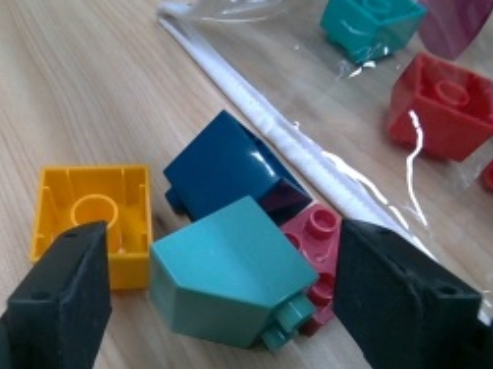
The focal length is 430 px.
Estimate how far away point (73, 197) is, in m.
0.129
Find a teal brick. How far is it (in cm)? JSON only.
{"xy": [228, 273], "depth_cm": 10.3}
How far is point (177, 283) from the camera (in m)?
0.100
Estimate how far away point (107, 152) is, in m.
0.162
